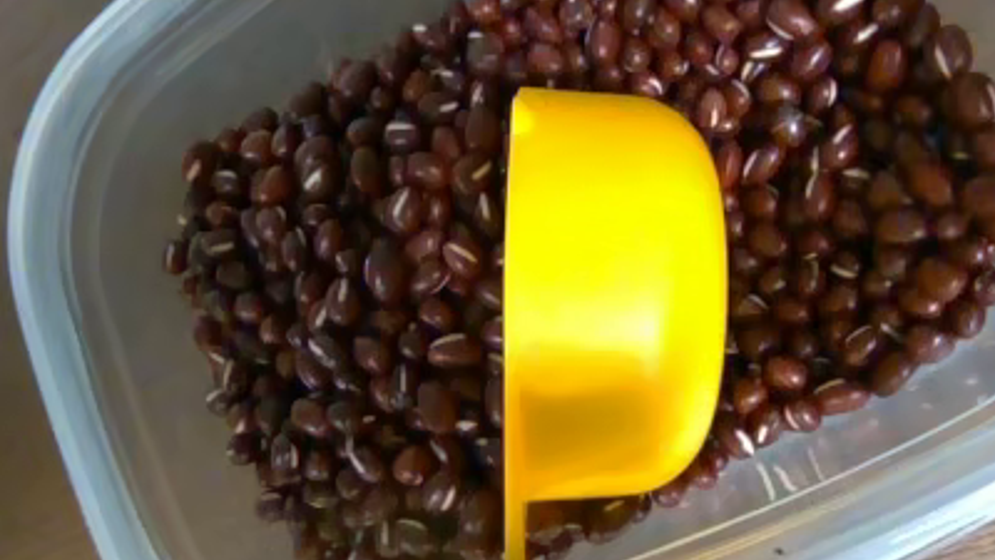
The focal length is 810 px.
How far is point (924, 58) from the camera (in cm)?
12.1
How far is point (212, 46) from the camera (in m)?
0.133
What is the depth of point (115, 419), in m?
0.133
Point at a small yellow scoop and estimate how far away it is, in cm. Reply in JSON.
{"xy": [615, 309], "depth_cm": 9.4}
